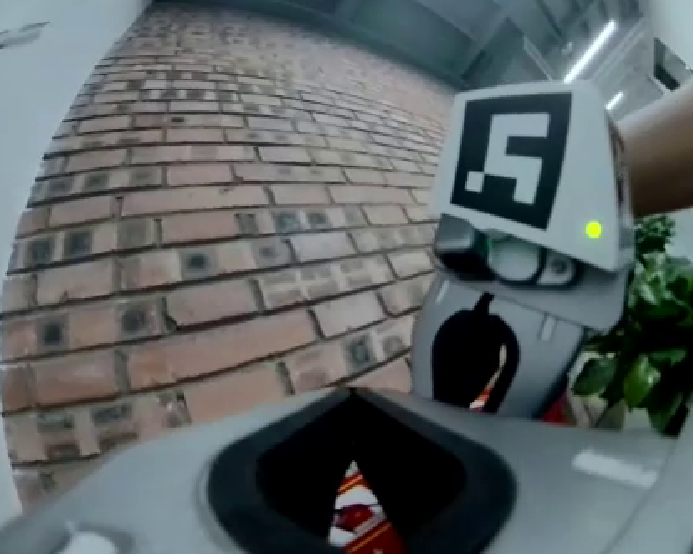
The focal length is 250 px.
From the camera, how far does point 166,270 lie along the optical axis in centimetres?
28.6

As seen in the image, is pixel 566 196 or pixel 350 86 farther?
pixel 350 86

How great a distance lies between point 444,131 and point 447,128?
0.085 meters

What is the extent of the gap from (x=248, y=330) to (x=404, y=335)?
239 millimetres

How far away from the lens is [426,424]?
0.077 m

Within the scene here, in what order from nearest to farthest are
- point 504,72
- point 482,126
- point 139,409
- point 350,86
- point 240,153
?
1. point 482,126
2. point 139,409
3. point 240,153
4. point 350,86
5. point 504,72

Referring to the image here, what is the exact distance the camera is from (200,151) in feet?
1.300

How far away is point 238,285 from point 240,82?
619mm

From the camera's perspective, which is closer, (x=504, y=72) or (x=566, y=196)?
(x=566, y=196)

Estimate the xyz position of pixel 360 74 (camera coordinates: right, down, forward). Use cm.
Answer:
(7.1, -93.8, 97.2)

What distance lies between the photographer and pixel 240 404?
25.9 cm

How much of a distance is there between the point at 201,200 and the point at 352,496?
42.3cm

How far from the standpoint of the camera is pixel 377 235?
1.584 feet

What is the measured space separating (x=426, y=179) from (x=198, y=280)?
641 millimetres

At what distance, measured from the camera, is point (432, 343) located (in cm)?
14.7

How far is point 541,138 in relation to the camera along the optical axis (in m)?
0.071

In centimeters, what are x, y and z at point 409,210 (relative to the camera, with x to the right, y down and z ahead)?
(14.8, -15.7, 57.3)

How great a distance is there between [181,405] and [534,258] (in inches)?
12.96

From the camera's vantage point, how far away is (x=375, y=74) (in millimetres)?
1076

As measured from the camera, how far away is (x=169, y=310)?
269mm

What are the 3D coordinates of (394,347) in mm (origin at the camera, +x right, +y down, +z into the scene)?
(74, 109, 382)

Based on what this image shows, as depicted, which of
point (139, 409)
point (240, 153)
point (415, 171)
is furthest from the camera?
point (415, 171)

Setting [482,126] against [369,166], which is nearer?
[482,126]
